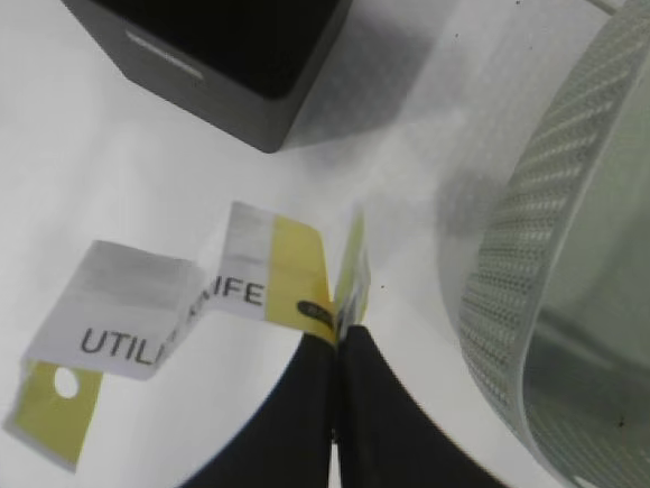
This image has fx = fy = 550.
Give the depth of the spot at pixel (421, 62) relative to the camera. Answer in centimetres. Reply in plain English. The spot at pixel (421, 62) sits 24.8 centimetres from the camera.
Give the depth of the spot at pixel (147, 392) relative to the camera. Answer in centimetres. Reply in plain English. The spot at pixel (147, 392) sits 23.9 centimetres from the camera.
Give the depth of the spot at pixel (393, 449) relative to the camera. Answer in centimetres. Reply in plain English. The spot at pixel (393, 449) sits 7.4 centimetres from the camera.
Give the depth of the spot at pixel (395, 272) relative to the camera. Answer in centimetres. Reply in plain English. The spot at pixel (395, 272) sits 24.8 centimetres from the camera.
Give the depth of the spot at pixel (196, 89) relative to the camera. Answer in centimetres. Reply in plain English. The spot at pixel (196, 89) sits 17.6 centimetres from the camera.
